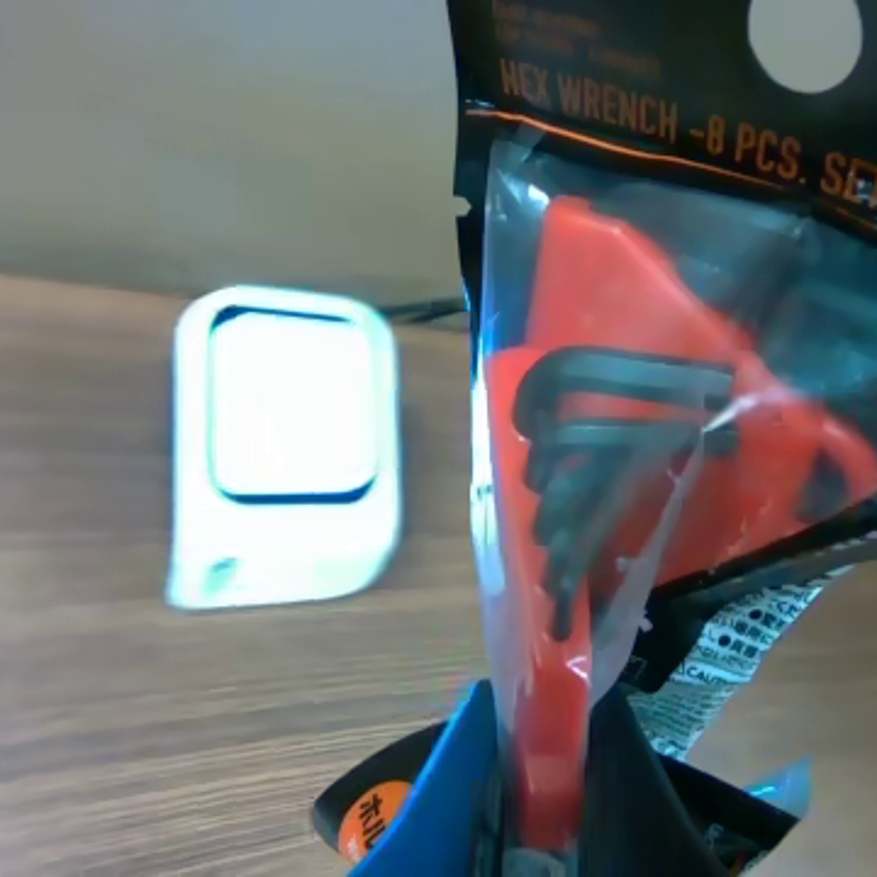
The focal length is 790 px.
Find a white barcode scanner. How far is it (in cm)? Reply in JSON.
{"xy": [286, 352], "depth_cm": 33.8}
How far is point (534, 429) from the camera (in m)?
0.101
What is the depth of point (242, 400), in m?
0.326
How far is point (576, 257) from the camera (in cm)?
10.5
